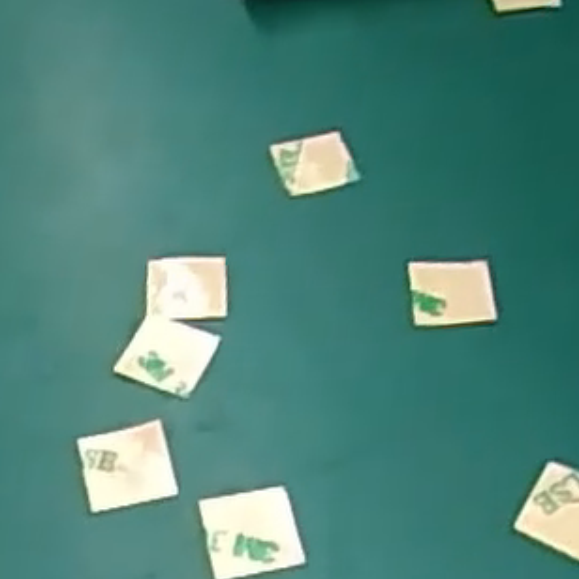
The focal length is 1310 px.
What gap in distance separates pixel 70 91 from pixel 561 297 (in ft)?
0.382

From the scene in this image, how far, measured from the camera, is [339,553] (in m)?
0.218

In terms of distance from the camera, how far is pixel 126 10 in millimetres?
307

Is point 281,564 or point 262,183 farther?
point 262,183

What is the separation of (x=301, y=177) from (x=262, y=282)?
27 millimetres

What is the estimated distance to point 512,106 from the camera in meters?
0.279

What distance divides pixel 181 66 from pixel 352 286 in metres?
0.073

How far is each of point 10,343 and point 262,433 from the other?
52mm

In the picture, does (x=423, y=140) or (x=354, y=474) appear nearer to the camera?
(x=354, y=474)

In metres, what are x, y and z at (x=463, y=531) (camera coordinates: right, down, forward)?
(0.029, 0.040, 0.220)

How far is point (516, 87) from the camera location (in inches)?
11.11

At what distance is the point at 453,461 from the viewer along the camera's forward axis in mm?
228

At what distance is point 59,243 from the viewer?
0.858 ft

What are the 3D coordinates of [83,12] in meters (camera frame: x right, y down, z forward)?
(-0.049, -0.065, 0.308)

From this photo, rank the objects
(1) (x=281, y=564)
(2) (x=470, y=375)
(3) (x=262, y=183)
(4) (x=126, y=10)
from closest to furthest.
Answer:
(1) (x=281, y=564)
(2) (x=470, y=375)
(3) (x=262, y=183)
(4) (x=126, y=10)

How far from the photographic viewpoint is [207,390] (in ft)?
0.781

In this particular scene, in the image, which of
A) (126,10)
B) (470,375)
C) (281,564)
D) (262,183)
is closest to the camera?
(281,564)

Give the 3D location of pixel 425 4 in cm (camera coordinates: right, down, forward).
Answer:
(3.1, -6.6, 30.6)

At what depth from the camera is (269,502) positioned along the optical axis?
0.727 feet

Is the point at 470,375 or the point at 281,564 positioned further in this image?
the point at 470,375

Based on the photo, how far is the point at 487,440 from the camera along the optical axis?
0.230 meters

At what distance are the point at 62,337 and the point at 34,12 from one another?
0.101m
